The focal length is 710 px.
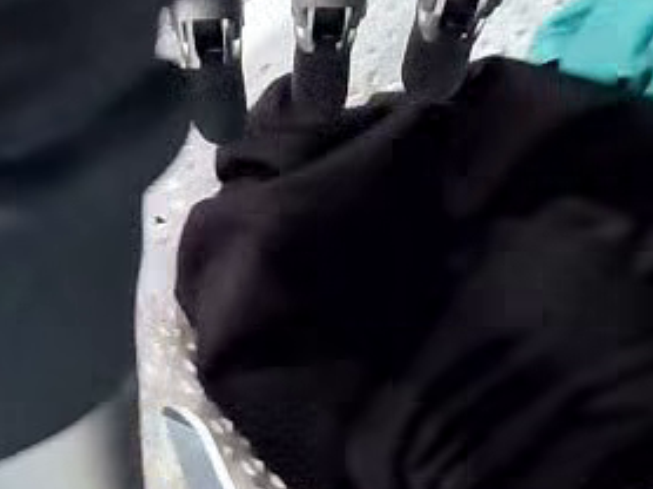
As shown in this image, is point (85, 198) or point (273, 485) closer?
point (85, 198)

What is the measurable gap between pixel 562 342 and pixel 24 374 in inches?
6.81

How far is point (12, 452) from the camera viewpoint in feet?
0.230

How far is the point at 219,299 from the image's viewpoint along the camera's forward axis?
242 millimetres

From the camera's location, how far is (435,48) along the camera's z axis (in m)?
0.136

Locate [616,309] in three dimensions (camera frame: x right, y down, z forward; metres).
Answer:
(0.082, 0.018, 0.208)

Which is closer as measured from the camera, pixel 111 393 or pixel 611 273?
pixel 111 393

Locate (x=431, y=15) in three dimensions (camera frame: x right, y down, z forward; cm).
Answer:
(1.9, -4.3, 12.8)

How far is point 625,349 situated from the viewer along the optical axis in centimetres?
20.7

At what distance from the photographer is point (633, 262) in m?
0.207

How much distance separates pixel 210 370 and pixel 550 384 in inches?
4.45

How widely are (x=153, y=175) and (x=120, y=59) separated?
0.042 feet

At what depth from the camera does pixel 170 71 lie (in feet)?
0.213

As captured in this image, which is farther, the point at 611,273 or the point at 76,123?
the point at 611,273

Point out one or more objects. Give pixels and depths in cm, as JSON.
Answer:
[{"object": "black garment", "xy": [506, 330], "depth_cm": 21.0}]

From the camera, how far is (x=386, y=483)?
228mm

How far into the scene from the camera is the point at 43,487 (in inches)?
2.95

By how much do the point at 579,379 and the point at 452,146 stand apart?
0.075 metres
